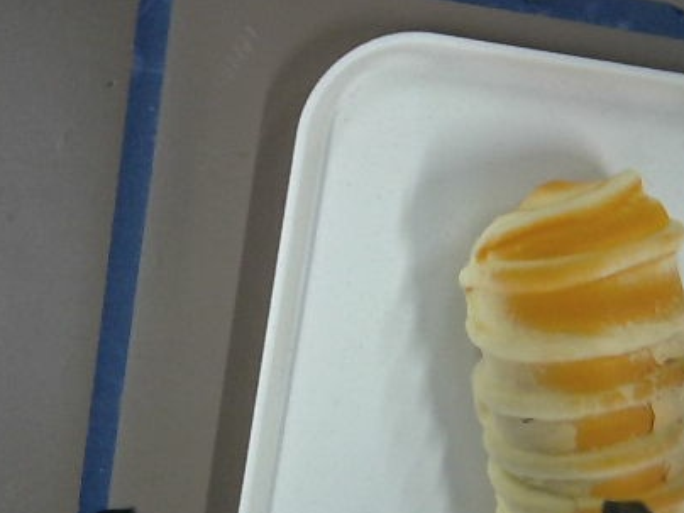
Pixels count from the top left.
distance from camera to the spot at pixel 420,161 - 0.246 meters
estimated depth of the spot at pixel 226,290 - 0.253 meters
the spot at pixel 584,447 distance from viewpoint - 0.224 meters
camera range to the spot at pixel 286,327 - 0.254 meters
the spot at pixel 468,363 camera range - 0.263 meters
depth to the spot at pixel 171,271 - 0.250 meters
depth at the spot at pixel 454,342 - 0.261 meters
